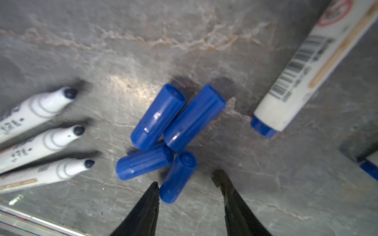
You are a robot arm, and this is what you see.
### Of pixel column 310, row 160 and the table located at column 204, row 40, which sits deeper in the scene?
Pixel column 310, row 160.

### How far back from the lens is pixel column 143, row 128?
6.7 centimeters.

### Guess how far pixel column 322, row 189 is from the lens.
8.9 centimeters.

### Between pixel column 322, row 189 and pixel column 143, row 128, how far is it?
12.1 centimeters.

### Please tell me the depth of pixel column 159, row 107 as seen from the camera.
6.2 centimeters.

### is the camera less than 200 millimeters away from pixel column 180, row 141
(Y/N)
Y.

